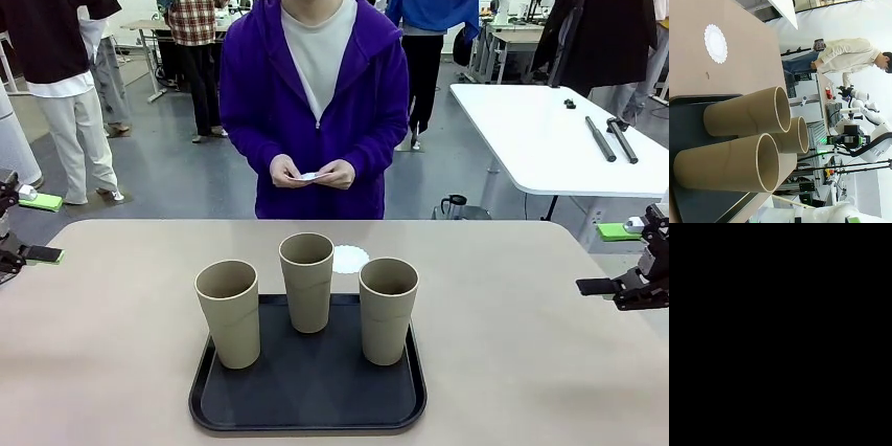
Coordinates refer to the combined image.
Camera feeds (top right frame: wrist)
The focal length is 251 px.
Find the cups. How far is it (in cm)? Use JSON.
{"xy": [731, 165], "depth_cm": 33.4}
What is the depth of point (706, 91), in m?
0.50
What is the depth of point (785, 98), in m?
0.48
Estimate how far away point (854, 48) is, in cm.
223.4
